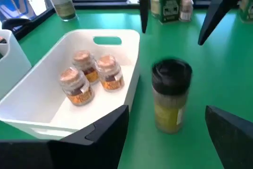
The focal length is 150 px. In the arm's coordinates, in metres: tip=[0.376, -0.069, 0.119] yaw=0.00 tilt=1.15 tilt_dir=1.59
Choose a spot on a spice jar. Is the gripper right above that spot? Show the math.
Spice jar: at (171, 95)
Where the gripper would land: (159, 168)
Error right in the image: about 0.013 m
Error up in the image: about 0.042 m
Image right, in the arm's axes = (cos(yaw), sin(yaw)) = (cos(0.00), sin(0.00)) = (1.000, 0.000)
Image up, in the arm's axes = (-sin(yaw), cos(yaw)) = (0.000, 1.000)
Move = error right * image right + error up * image up = 0.013 * (1.000, 0.000) + 0.042 * (0.000, 1.000) = (0.013, 0.042) m
Goal = tip + move = (0.376, -0.069) + (0.013, 0.042) = (0.389, -0.027) m
Length of the move = sqrt(0.013^2 + 0.042^2) = 0.044 m
Lined up (within 0.02 m)? 0.044 >= 0.02, so no
